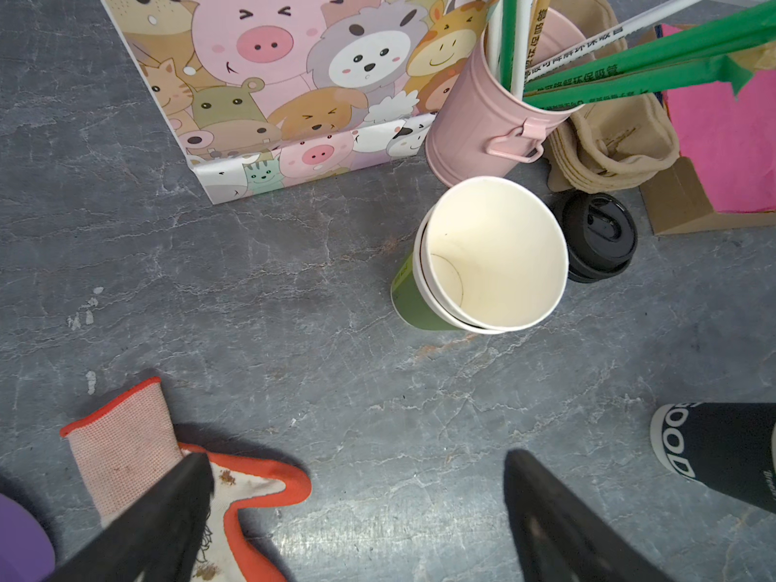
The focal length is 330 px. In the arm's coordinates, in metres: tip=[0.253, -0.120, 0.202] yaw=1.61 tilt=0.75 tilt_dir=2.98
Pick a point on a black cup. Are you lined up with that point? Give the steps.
Black cup: pixel (721, 437)
Going straight down, the gripper lands at: (310, 411)
Gap right in the image ≈ 0.318 m
Gap up in the image ≈ -0.019 m
Image right, in the arm's axes = (cos(yaw), sin(yaw)) = (cos(1.61), sin(1.61)) = (-0.039, 0.999)
Image up, in the arm's axes = (-sin(yaw), cos(yaw)) = (-0.999, -0.039)
Move = gap right · image right + gap up · image up = 0.318 · (-0.039, 0.999) + (-0.019) · (-0.999, -0.039) = (0.007, 0.318) m
Goal = tip + move = (0.253, -0.120) + (0.007, 0.318) = (0.260, 0.198) m
Distance to move = √(0.007² + 0.318²) = 0.318 m
Lined up (within 0.02 m)? 0.318 ≥ 0.02, so no
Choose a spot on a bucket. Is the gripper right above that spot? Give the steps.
Bucket: pixel (486, 132)
Going straight down, the gripper lands at: (310, 411)
Gap right in the image ≈ 0.131 m
Gap up in the image ≈ 0.205 m
Image right, in the arm's axes = (cos(yaw), sin(yaw)) = (cos(1.61), sin(1.61)) = (-0.039, 0.999)
Image up, in the arm's axes = (-sin(yaw), cos(yaw)) = (-0.999, -0.039)
Move = gap right · image right + gap up · image up = 0.131 · (-0.039, 0.999) + 0.205 · (-0.999, -0.039) = (-0.210, 0.123) m
Goal = tip + move = (0.253, -0.120) + (-0.210, 0.123) = (0.043, 0.003) m
Distance to move = √((-0.210)² + 0.123²) = 0.243 m
Lined up (within 0.02 m)? 0.243 ≥ 0.02, so no
